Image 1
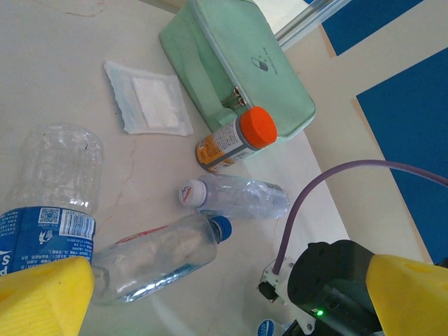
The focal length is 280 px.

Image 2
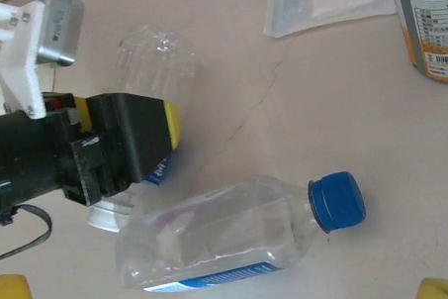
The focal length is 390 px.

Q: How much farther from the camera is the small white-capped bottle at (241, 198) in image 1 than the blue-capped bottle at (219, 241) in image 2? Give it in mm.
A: 125 millimeters
